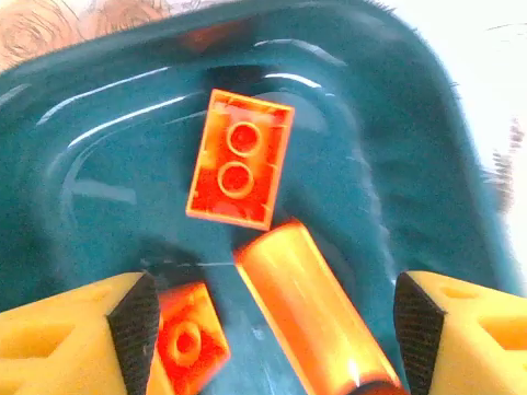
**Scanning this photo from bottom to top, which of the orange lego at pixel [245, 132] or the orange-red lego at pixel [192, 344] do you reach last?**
the orange lego

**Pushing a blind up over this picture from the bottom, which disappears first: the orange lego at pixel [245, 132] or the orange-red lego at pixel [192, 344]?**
the orange-red lego

